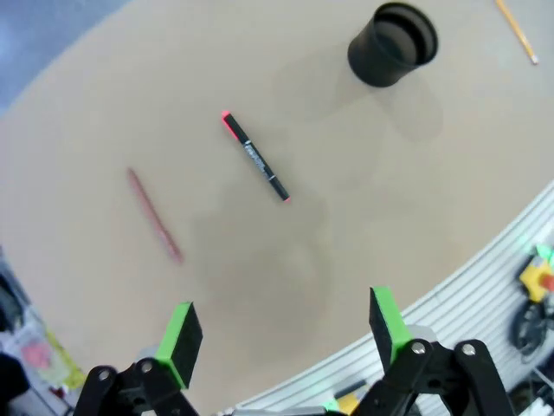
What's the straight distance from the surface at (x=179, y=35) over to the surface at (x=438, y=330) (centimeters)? 72.4
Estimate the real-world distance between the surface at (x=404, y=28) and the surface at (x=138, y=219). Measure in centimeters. 41.9
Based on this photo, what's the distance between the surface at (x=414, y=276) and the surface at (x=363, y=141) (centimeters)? 20.5
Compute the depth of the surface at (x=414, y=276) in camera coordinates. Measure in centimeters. 42.0
